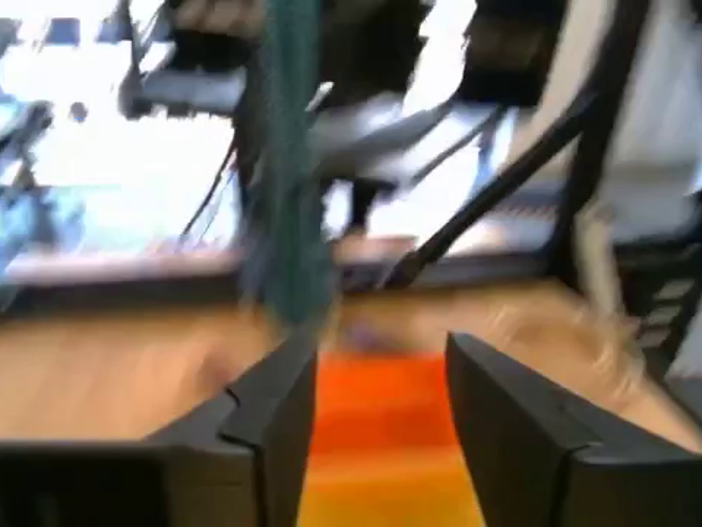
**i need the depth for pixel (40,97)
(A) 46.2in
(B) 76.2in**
B

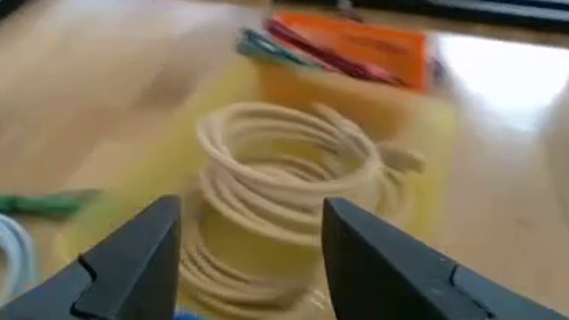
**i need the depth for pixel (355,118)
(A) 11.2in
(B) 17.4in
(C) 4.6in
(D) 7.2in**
B

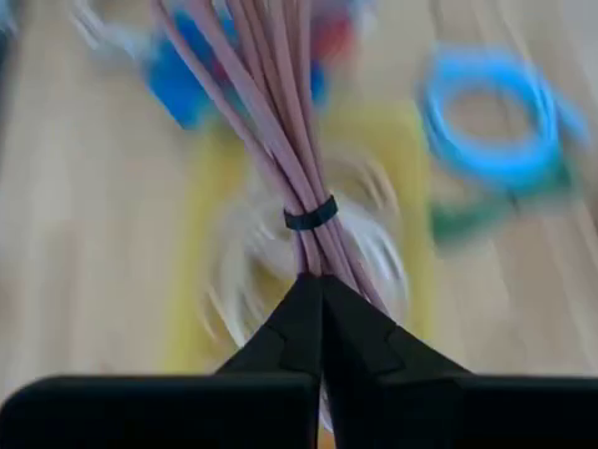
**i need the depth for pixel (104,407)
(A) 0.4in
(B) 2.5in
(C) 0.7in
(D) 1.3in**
D

